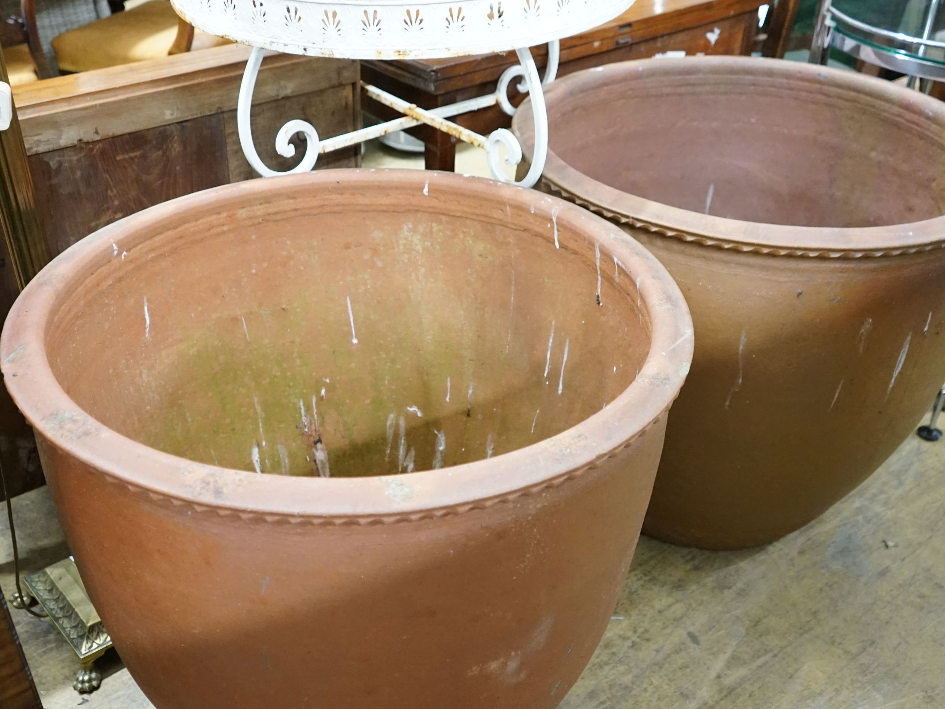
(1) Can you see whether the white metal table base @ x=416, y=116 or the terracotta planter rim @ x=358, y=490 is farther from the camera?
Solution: That would be the white metal table base.
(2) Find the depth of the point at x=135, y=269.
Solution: Roughly 165 centimeters from the viewpoint.
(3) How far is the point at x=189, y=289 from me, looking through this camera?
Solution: 173 centimeters or so.
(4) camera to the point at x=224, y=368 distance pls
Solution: The camera is 182 centimeters from the point at x=224, y=368.
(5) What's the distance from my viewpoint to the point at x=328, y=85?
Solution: The camera is 209 centimeters from the point at x=328, y=85.
